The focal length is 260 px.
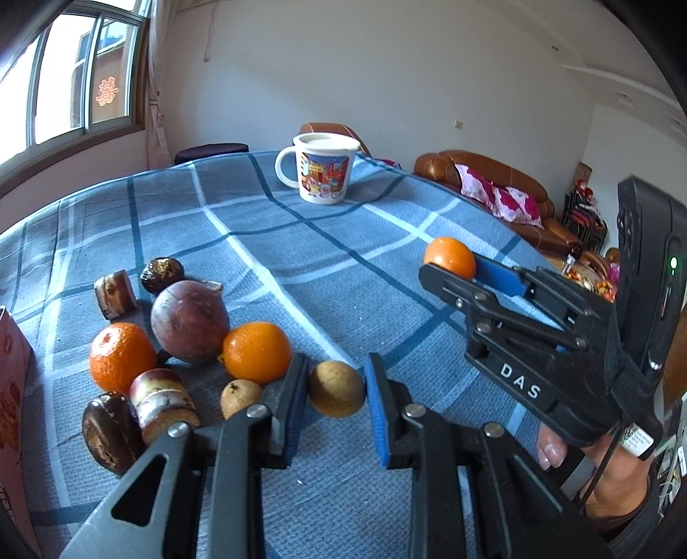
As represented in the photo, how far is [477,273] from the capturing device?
0.167m

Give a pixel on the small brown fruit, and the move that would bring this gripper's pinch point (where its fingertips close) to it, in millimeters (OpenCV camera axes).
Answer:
[336, 388], offset (1, 5, -25)

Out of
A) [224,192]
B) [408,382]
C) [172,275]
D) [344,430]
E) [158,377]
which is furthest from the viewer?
[224,192]

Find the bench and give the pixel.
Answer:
(211, 152)

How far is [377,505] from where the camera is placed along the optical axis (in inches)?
3.82

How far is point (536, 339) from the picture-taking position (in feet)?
0.309

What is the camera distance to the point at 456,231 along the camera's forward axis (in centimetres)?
29.8

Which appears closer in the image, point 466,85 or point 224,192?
point 224,192

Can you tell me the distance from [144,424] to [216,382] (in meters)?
0.058

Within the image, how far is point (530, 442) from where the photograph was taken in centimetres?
12.3

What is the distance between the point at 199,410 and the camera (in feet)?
0.404

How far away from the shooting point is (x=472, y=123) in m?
2.089

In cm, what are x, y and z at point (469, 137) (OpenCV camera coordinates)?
(145.4, -169.8, 220.0)

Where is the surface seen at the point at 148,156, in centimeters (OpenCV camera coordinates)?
(-158.8, -116.4, 157.2)

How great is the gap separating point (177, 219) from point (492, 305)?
0.353 m

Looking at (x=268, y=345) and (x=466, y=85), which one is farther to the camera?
(x=466, y=85)

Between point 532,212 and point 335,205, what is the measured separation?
8.986ft

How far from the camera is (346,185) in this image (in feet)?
1.247

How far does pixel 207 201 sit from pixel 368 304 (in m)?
0.277
